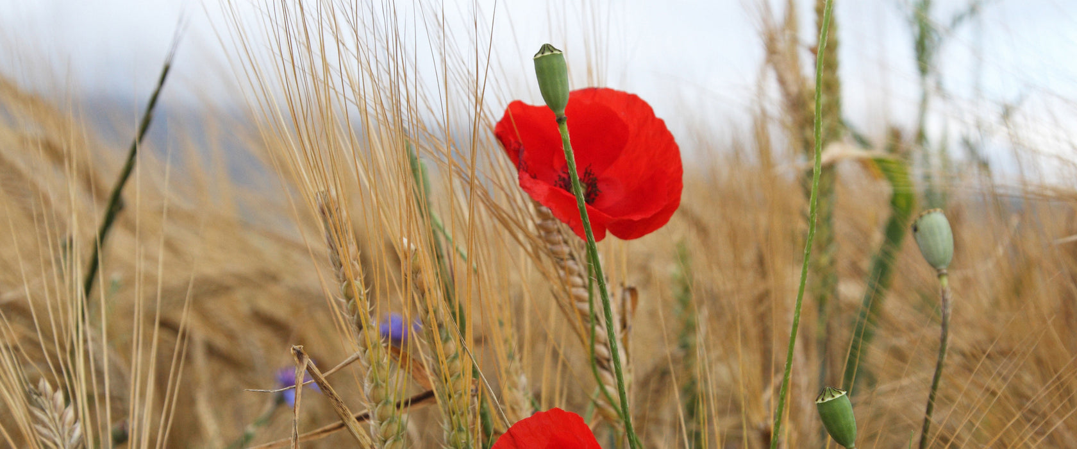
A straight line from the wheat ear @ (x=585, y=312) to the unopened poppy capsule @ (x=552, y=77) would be 4.1 in long.
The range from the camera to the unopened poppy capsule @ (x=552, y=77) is 7.8 in.
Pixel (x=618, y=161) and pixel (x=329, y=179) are 3.7 in apart.
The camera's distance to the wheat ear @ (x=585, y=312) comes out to 10.9 in.
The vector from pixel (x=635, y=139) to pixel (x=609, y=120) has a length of 0.5 in.
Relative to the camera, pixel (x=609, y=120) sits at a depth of 10.1 in.
